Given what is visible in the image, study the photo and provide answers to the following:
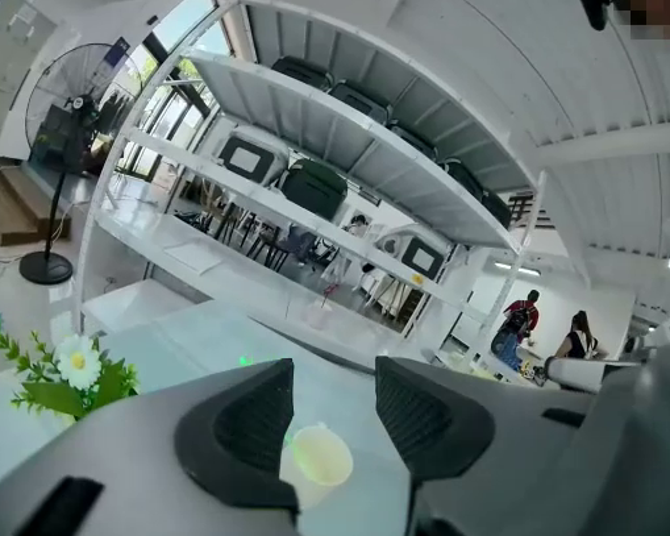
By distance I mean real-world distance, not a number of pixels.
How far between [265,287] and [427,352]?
1.18 meters

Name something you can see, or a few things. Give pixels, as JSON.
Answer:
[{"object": "round cream cup", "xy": [316, 457]}]

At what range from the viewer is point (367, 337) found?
1.05 m

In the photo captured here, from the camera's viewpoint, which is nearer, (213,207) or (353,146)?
(353,146)

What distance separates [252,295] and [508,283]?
1296mm

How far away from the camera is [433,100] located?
770 mm

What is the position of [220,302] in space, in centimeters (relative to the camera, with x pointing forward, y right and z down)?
(57.1, -35.8, 11.0)

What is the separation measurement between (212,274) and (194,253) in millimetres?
175

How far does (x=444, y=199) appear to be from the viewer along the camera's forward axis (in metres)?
0.89

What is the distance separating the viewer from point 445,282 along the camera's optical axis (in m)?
1.43

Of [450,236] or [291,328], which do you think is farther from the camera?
[450,236]

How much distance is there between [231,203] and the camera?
1.64m

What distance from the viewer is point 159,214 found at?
97.1 centimetres

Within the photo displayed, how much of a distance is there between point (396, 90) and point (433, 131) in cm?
34.1

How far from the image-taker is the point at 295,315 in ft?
2.72

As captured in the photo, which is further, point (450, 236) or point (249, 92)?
point (450, 236)

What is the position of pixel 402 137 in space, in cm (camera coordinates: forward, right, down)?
(80.4, 31.8, -61.5)

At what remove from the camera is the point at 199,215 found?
202.9 cm
